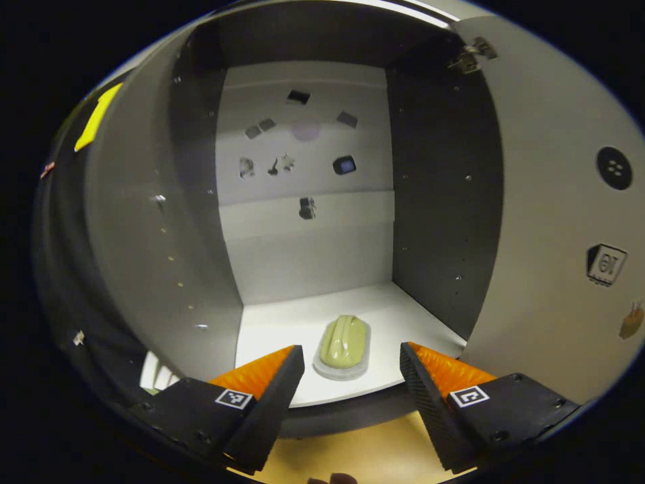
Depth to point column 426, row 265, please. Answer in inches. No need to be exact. The camera is 14 inches from point column 426, row 265.
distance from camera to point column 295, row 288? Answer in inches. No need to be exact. Its depth is about 18 inches.
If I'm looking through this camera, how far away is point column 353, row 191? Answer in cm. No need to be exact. It's about 43 centimetres away.
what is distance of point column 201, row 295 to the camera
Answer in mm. Close to 238 millimetres.
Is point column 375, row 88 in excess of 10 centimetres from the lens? Yes.
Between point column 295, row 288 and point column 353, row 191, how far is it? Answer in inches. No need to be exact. Best guess: 10 inches.
